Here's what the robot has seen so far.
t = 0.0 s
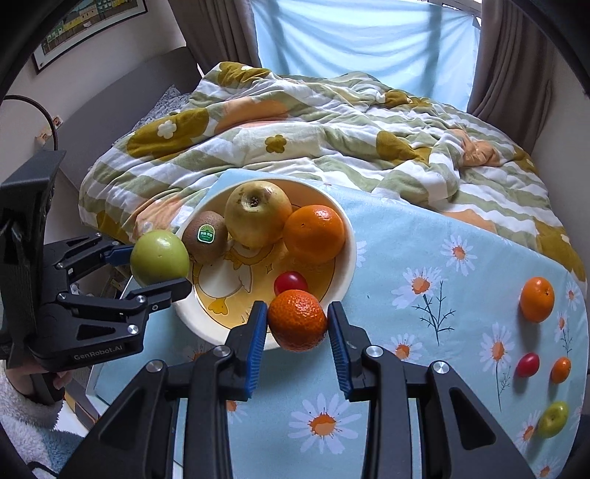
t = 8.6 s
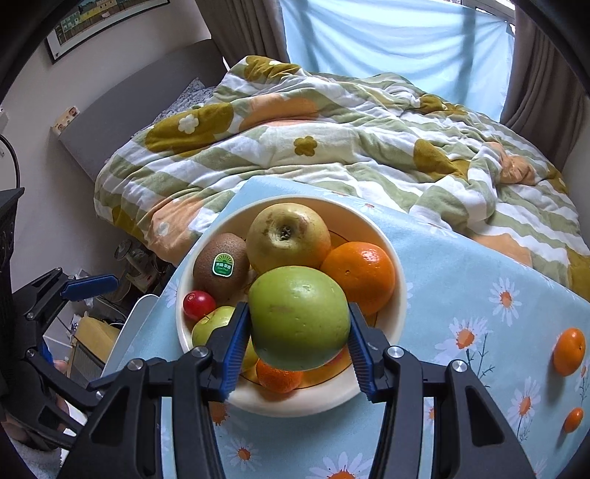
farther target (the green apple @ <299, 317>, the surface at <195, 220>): the surface at <195, 220>
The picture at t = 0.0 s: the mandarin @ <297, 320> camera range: 110 mm
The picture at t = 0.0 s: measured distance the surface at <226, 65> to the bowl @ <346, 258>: 1074 mm
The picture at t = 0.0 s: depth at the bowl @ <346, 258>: 204 mm
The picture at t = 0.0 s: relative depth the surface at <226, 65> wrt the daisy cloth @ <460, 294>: 538 mm
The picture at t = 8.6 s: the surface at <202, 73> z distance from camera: 948 mm
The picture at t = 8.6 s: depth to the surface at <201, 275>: 188 mm
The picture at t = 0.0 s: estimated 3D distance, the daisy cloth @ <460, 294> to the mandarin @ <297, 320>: 203 mm
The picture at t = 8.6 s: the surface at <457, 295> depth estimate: 178 mm
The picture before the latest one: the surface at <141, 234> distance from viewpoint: 575 mm
